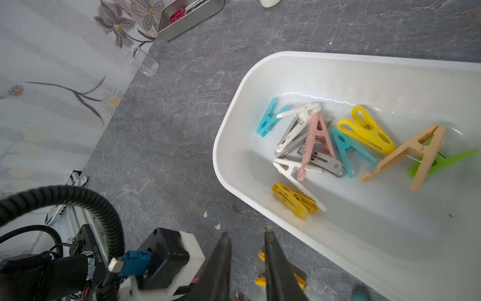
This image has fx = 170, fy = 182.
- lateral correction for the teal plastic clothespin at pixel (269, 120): right
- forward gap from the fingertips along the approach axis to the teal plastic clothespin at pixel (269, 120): 0.170 meters
